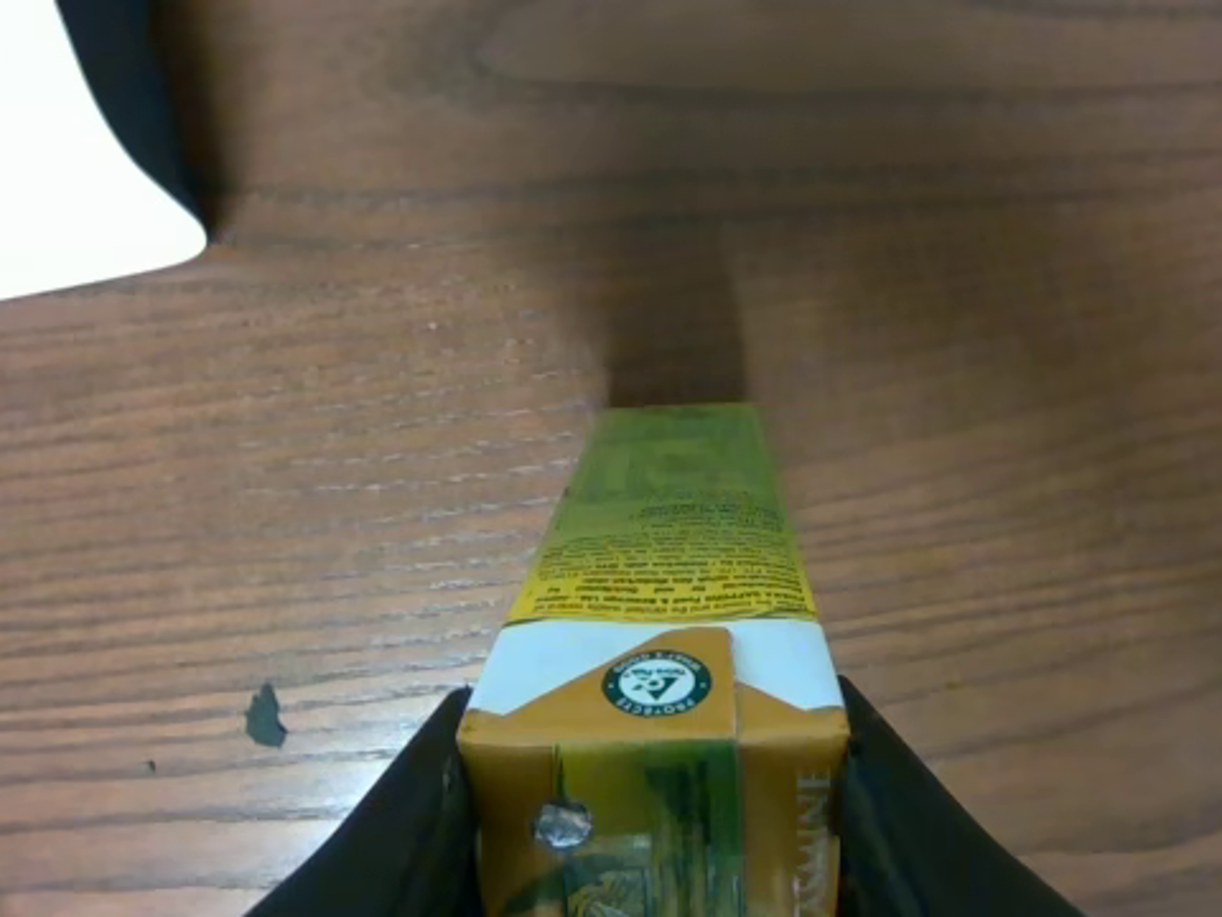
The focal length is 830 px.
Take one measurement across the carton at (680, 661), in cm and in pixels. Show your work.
True span ≈ 3.2 cm
Opposite edges: (490, 661), (831, 661)
Apparent span = 831 - 490 = 341 px
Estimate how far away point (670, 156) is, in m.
0.217
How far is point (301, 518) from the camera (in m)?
0.214
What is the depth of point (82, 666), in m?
0.212
